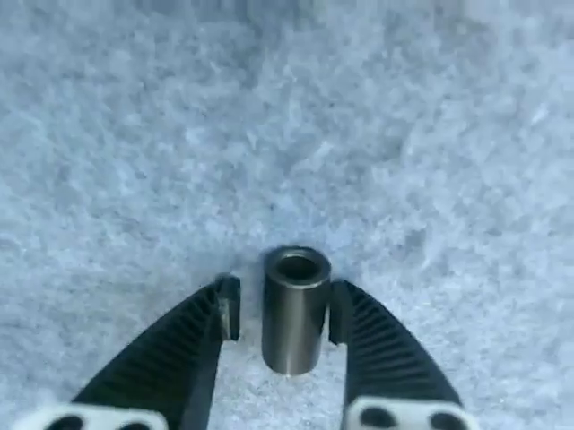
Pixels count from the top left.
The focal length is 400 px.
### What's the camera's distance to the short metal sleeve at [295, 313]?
10.8 centimeters

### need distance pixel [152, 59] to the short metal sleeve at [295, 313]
7.3 centimeters

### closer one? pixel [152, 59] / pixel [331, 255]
Pixel [152, 59]

